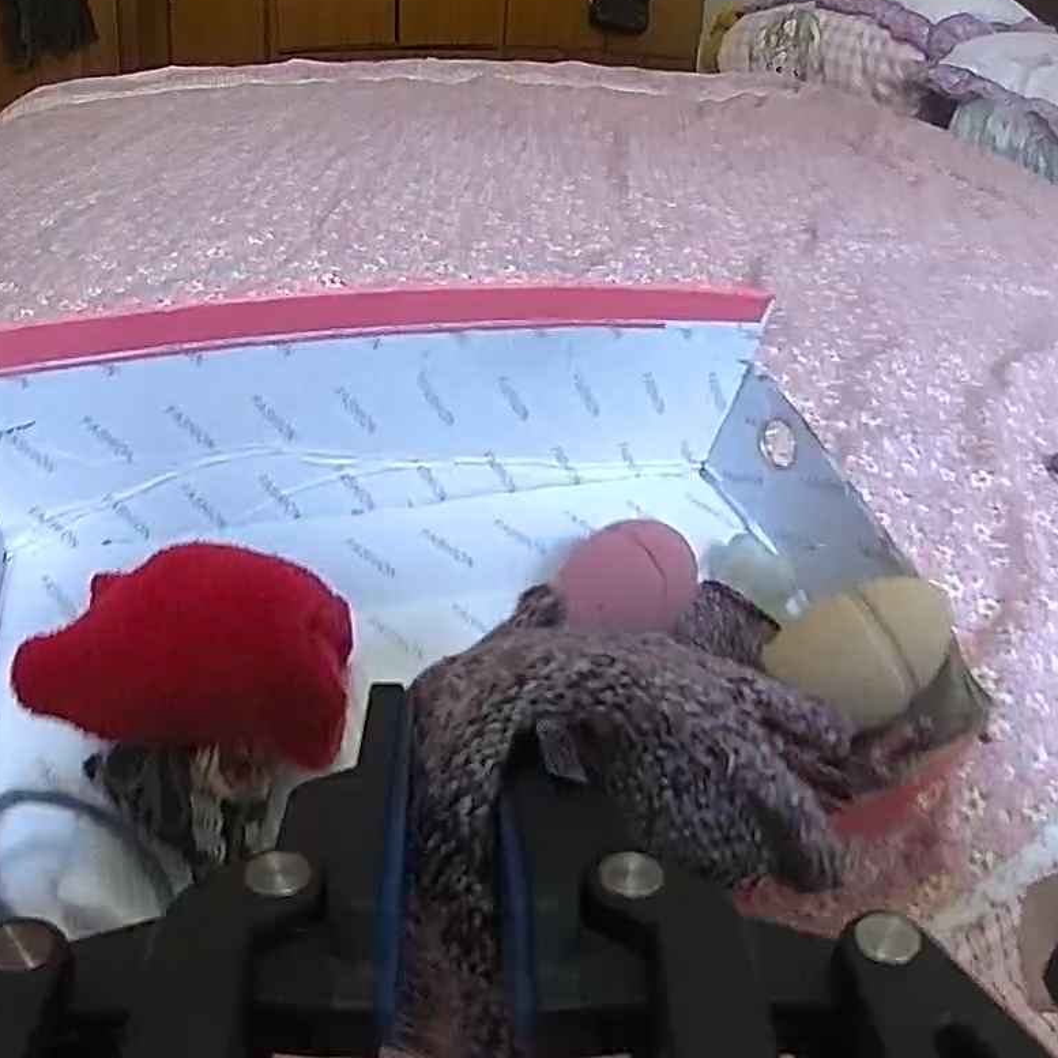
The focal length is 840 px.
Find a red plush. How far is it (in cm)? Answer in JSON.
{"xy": [217, 644], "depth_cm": 17.2}
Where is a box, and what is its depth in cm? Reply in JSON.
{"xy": [421, 447], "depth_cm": 29.6}
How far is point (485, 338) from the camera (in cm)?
26.5
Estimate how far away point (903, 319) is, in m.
0.502
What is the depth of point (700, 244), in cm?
57.6
